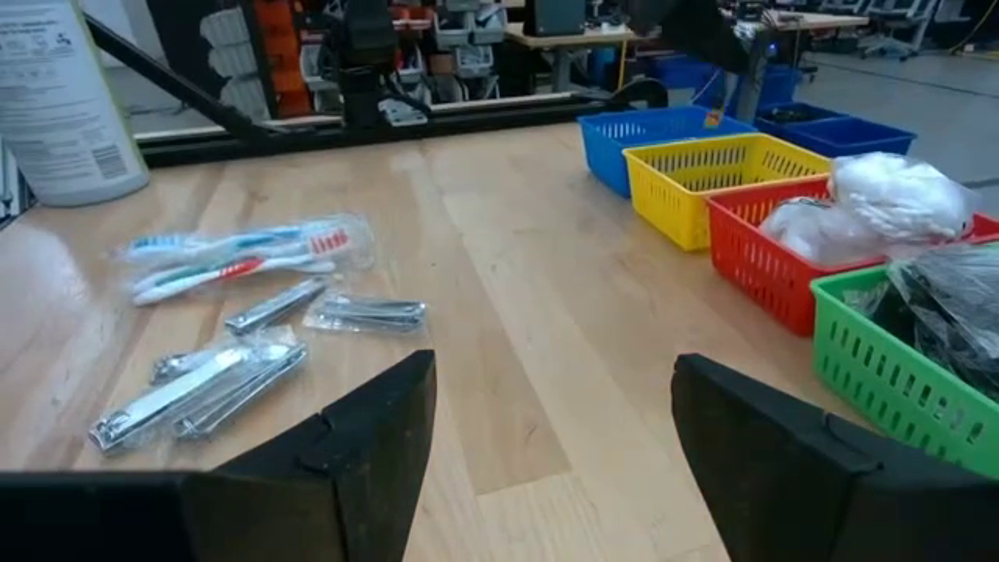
Measured along the approach axis, the fingertips are short of the silver nail clipper at (258, 317) by 203 millimeters.
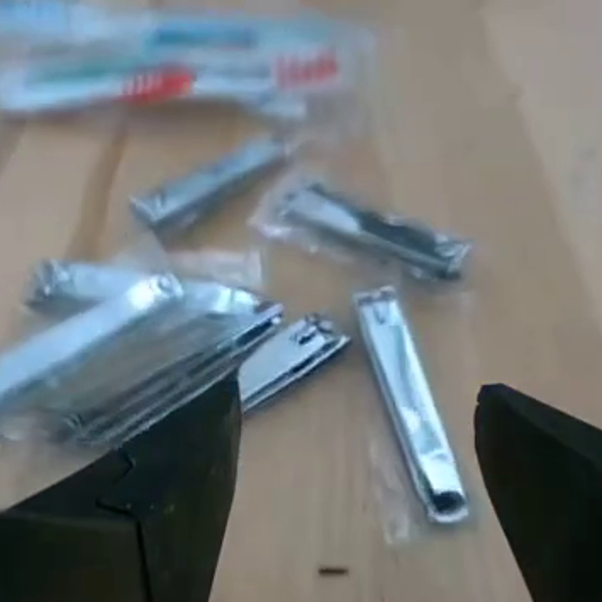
Measured along the approach axis, the fingertips are short of the thin silver metal clip at (307, 341) by 67 millimeters.
